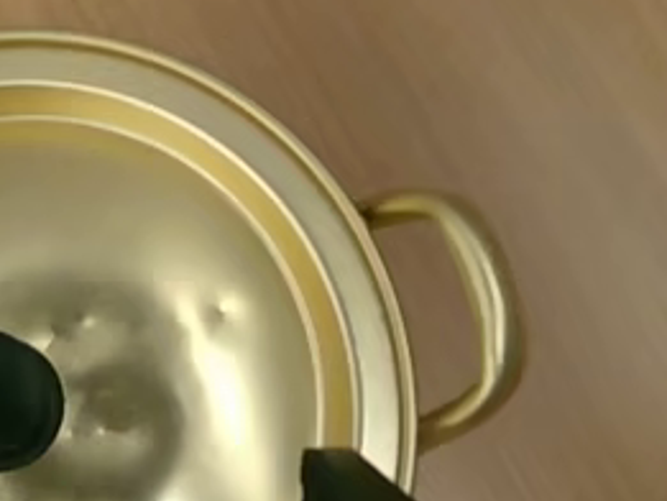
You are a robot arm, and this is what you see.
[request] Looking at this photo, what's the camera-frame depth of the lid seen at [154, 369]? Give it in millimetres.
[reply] About 208 mm.
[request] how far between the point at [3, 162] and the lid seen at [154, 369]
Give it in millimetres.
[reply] About 59 mm.
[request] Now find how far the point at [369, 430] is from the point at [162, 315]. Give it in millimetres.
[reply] About 50 mm.
